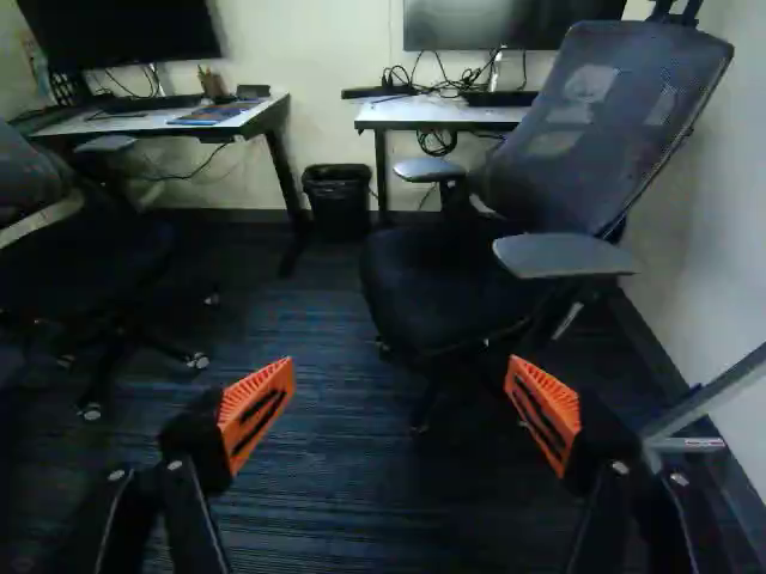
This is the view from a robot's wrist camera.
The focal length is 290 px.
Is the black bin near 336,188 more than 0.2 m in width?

Yes

